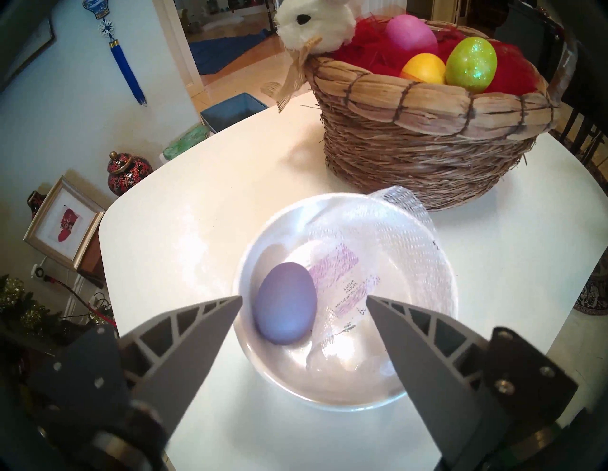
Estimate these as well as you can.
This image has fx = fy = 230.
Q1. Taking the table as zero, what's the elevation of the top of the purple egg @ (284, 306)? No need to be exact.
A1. It reaches 5 centimeters.

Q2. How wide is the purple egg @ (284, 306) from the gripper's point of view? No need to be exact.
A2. I'd say 4 centimeters.

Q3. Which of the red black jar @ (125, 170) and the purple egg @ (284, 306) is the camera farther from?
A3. I think the red black jar.

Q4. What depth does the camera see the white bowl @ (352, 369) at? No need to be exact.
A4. I'd estimate 13 centimeters.

